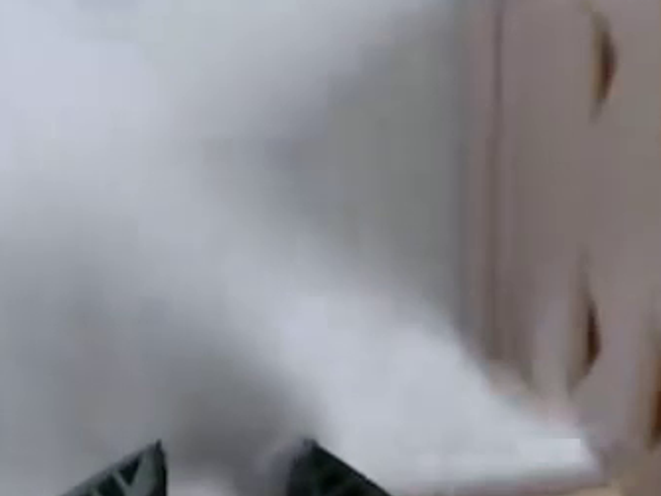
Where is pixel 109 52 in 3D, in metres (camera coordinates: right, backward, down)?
(-0.032, -0.129, -0.028)

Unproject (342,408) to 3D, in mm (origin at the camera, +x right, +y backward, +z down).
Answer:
(2, -144, 26)

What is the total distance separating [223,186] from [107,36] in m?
0.03

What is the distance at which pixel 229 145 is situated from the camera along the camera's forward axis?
0.13 meters

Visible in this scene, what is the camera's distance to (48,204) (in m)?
0.13

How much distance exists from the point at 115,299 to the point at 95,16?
0.138 ft

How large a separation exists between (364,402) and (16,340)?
56 millimetres

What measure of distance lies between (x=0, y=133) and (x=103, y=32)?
0.02 meters

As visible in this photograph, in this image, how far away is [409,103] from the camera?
0.14 metres

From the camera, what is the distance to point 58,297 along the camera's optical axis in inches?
5.34

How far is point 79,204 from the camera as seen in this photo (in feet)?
0.44

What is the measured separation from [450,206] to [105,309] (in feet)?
0.18

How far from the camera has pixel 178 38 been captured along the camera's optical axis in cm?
12.9

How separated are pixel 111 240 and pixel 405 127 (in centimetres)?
4.8

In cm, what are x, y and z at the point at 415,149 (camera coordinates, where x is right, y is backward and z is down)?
(1.2, -13.6, -1.5)

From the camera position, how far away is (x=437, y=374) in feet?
0.47

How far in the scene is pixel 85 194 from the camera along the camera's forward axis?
0.13 m

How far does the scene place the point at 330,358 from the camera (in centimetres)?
14.2
